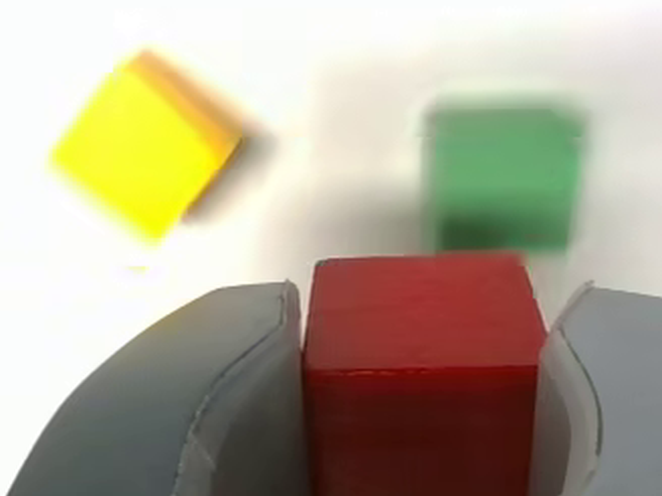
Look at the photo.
the yellow cube at [152, 140] - width ... 40 millimeters.
the yellow cube at [152, 140] distance to camera ... 223 millimeters.
